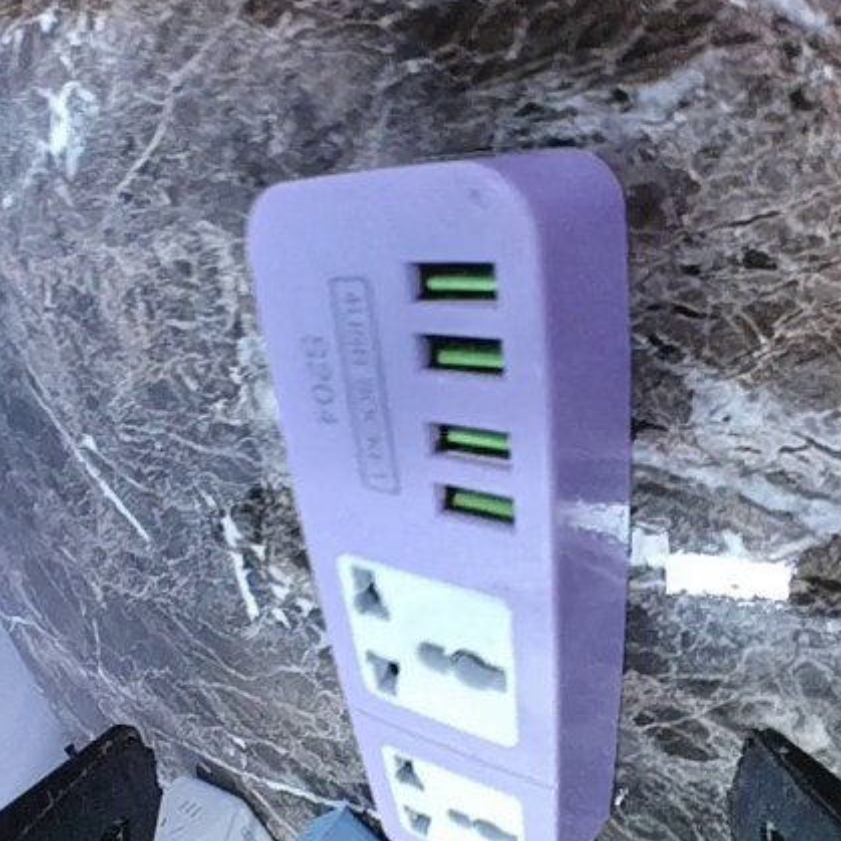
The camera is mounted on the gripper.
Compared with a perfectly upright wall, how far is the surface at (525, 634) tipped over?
89°
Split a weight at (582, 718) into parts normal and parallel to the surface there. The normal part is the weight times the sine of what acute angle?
1°
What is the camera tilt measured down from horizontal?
47°
